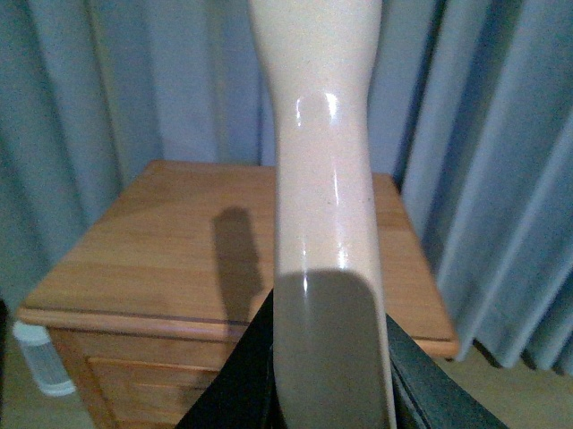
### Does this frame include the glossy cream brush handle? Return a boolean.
true

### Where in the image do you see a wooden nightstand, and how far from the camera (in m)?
column 179, row 249, 0.50m

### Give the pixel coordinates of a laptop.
can't see any laptop

